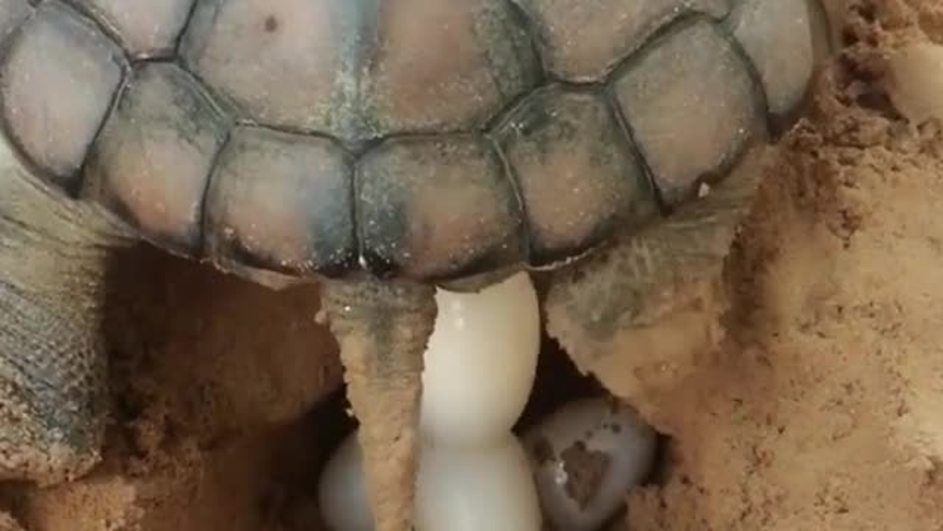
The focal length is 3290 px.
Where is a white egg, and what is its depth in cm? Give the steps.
Location: (481, 363)
Edges: (451, 444), (517, 273)
Size in pixels = √((517 - 451)² + (444 - 273)²) = 183 px
Actual size ≈ 3.1 cm
Distance = focal length · actual size / size in pixels = 3290 · 3.1 / 183 = 55.7 cm
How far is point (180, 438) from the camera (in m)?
0.566
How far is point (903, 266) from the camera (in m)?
0.557
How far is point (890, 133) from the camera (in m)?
0.571
